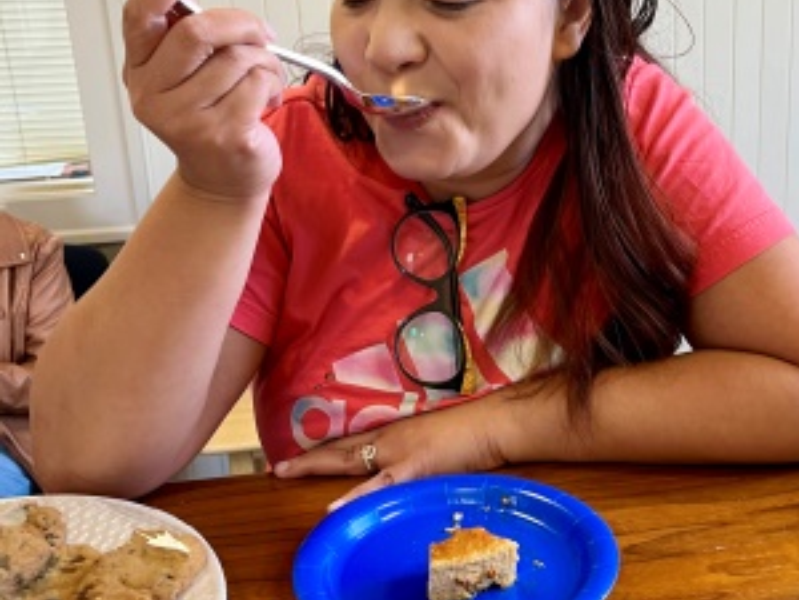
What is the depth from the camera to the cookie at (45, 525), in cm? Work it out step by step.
Edges: (26, 505), (65, 538)
Actual span across the line of sight ~ 3.9 cm
Apparent span = sqrt((65 - 26)**2 + (538 - 505)**2) = 51 px
Focal length ~ 970 px
Depth = focal length * actual span / apparent span = 970 * 3.9 / 51 = 74.2 cm
